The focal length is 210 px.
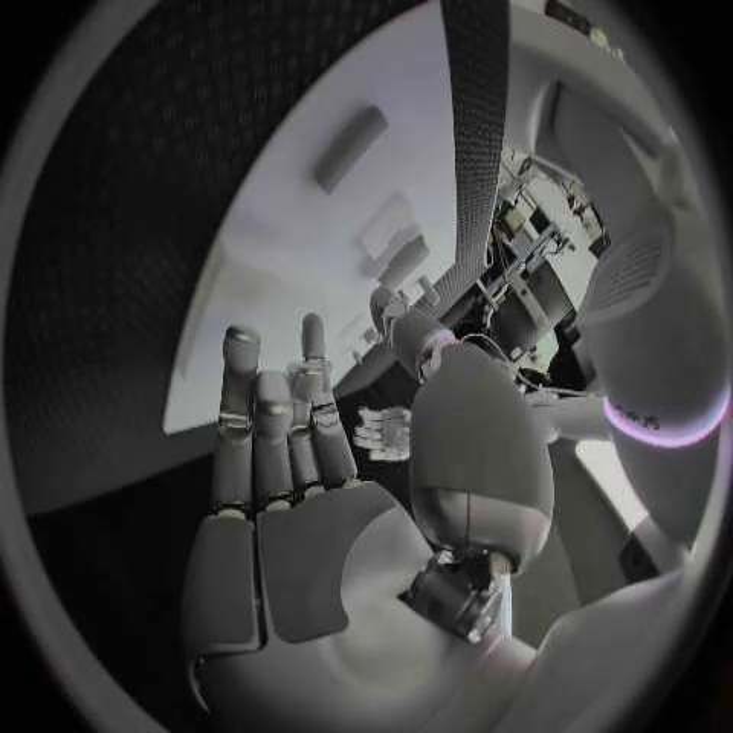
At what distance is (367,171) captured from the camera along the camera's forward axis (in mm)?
124

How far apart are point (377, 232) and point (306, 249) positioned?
0.223ft

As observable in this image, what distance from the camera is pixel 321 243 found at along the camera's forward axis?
0.155 metres

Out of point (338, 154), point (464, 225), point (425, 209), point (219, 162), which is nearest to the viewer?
point (219, 162)

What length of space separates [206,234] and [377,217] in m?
0.139

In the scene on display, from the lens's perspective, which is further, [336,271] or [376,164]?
[336,271]

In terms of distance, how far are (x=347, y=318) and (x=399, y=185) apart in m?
0.160

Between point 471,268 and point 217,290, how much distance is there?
57.8cm

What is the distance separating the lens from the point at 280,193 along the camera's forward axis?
102 mm

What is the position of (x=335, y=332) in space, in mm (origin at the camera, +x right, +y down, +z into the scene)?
(-37, -38, 292)

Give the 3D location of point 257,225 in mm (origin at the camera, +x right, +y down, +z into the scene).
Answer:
(-65, -70, 108)

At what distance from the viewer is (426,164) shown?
14.4 centimetres

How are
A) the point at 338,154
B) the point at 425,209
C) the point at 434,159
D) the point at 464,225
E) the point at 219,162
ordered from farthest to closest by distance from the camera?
the point at 464,225
the point at 425,209
the point at 434,159
the point at 338,154
the point at 219,162

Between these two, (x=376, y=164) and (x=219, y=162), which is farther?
(x=376, y=164)

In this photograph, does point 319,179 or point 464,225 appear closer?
point 319,179

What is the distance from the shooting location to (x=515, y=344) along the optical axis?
105.9 cm

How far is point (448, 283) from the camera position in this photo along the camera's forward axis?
472 mm

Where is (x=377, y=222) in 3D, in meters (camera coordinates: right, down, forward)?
(0.016, -0.105, 0.171)

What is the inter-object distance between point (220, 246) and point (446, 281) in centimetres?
46.7

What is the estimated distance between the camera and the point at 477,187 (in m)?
0.215

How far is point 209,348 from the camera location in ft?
0.505

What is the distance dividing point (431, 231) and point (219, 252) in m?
0.238

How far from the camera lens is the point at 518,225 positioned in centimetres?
98.3
